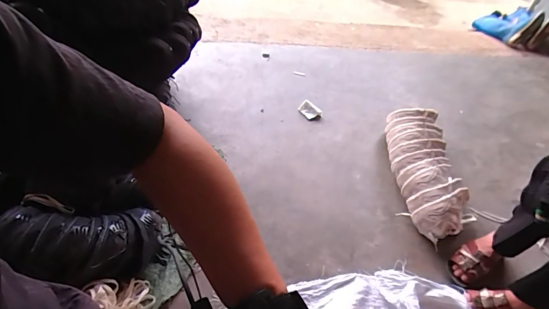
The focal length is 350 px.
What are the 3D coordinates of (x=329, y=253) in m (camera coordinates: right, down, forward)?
(0.158, 0.286, 1.002)

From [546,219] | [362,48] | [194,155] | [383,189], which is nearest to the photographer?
[194,155]

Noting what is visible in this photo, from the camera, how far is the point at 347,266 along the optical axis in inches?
38.30

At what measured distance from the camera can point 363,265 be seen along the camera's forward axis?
0.979 metres

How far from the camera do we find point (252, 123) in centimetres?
133.4

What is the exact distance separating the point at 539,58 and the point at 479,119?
721mm

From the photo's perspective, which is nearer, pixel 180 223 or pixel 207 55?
pixel 180 223

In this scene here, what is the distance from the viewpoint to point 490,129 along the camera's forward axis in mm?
1439

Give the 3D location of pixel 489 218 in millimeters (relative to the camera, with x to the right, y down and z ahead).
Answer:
(688, 205, 1112)

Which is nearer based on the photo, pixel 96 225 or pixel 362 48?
pixel 96 225

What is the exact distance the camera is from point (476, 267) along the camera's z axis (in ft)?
3.142

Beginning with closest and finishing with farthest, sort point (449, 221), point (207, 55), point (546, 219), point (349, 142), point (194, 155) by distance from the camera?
1. point (194, 155)
2. point (546, 219)
3. point (449, 221)
4. point (349, 142)
5. point (207, 55)

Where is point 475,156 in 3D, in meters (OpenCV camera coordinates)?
(0.770, 0.007, 1.329)

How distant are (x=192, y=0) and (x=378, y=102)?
33.76 inches

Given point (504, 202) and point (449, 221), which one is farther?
point (504, 202)

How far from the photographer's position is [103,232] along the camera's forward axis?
79.2cm

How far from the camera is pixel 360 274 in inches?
37.55

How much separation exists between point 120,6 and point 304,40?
108.6cm

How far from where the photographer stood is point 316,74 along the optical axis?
1.551 metres

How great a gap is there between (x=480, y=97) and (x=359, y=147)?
69.9 centimetres

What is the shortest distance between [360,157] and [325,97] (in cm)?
33.7

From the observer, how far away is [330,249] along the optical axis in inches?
39.77

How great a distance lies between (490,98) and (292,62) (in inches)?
36.02
